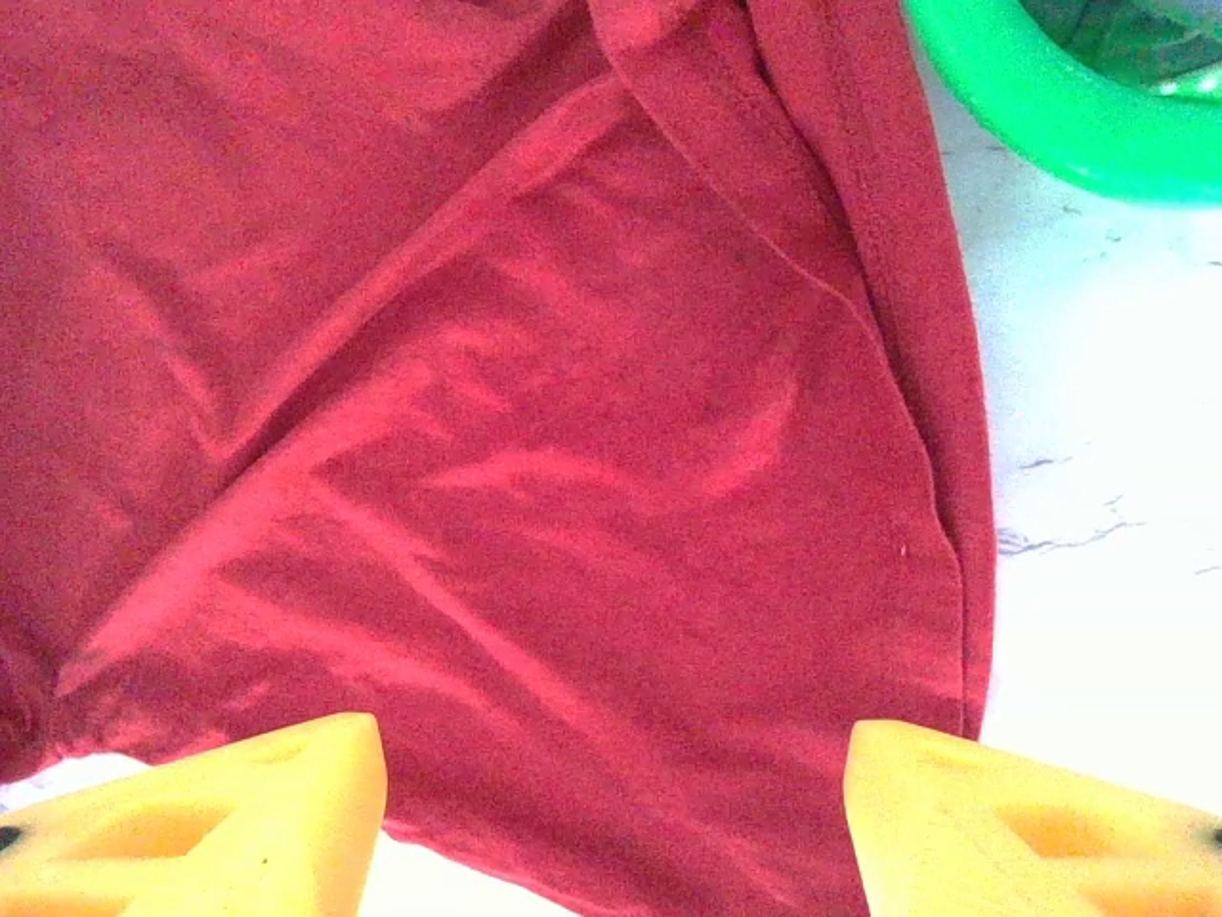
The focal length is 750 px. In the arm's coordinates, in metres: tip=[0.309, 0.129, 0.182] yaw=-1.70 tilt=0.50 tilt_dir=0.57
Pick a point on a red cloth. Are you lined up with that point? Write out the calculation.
Red cloth: at (493, 367)
Where the gripper would land: (783, 546)
Gap right in the picture ≈ -0.106 m
Gap up in the picture ≈ 0.061 m
Picture right, in the arm's axes = (cos(yaw), sin(yaw)) = (cos(-1.70), sin(-1.70)) = (-0.129, -0.992)
Picture up, in the arm's axes = (-sin(yaw), cos(yaw)) = (0.992, -0.129)
Move = gap right · picture right + gap up · picture up = -0.106 · (-0.129, -0.992) + 0.061 · (0.992, -0.129) = (0.074, 0.097) m
Goal = tip + move = (0.309, 0.129) + (0.074, 0.097) = (0.383, 0.226) m
Distance to move = √(0.074² + 0.097²) = 0.122 m
Lined up (within 0.02 m)? 0.122 ≥ 0.02, so no
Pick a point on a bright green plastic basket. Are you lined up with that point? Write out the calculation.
Bright green plastic basket: at (1121, 142)
Where the gripper would land: (783, 546)
Gap right in the picture ≈ 0.070 m
Gap up in the picture ≈ 0.092 m
Picture right, in the arm's axes = (cos(yaw), sin(yaw)) = (cos(-1.70), sin(-1.70)) = (-0.129, -0.992)
Picture up, in the arm's axes = (-sin(yaw), cos(yaw)) = (0.992, -0.129)
Move = gap right · picture right + gap up · picture up = 0.070 · (-0.129, -0.992) + 0.092 · (0.992, -0.129) = (0.082, -0.081) m
Goal = tip + move = (0.309, 0.129) + (0.082, -0.081) = (0.391, 0.048) m
Distance to move = √(0.082² + (-0.081)²) = 0.115 m
Lined up (within 0.02 m)? 0.115 ≥ 0.02, so no
